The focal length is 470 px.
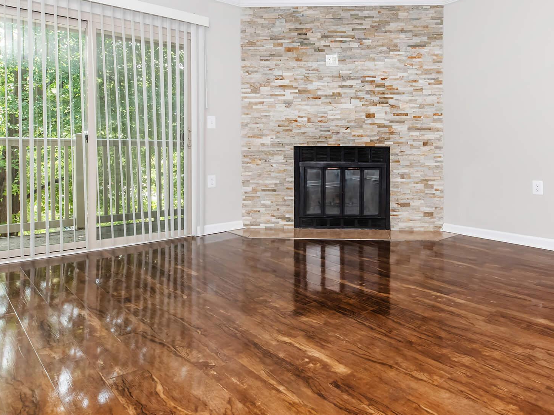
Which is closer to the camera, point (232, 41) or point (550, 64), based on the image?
point (550, 64)

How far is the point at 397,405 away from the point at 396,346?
1.54 feet

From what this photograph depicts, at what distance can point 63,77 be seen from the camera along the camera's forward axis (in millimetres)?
3798

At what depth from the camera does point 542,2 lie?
3.65 metres

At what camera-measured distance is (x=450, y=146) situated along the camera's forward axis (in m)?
4.52

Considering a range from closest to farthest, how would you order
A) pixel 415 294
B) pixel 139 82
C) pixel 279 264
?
pixel 415 294 < pixel 279 264 < pixel 139 82

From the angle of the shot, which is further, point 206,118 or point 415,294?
point 206,118

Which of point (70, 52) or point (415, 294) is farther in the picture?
point (70, 52)

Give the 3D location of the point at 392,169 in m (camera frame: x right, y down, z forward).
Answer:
(1.17, -0.39, 4.68)

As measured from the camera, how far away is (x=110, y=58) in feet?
13.2

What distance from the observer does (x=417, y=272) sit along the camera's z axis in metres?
3.17

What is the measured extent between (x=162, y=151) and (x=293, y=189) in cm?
134

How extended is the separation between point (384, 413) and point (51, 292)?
2.17 m

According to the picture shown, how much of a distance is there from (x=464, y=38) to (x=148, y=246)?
3.47 meters

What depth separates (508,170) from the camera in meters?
4.03

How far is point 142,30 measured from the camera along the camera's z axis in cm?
416

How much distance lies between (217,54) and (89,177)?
67.2 inches

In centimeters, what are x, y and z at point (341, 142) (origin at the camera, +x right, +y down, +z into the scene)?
(67, -66, 475)

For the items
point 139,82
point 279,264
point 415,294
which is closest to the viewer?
point 415,294

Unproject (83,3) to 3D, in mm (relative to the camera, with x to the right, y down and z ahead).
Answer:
(-1522, -1631, 3872)

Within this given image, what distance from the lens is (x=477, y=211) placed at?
4.33 metres

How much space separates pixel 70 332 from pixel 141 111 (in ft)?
7.78

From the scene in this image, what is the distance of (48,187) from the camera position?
3.78 meters
